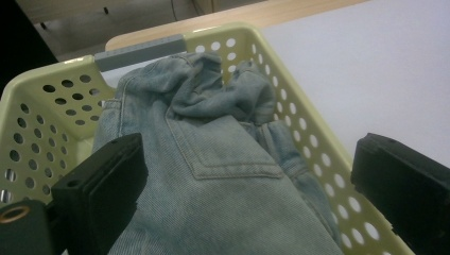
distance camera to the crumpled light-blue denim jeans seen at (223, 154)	14.5cm.
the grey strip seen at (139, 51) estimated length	7.8cm.
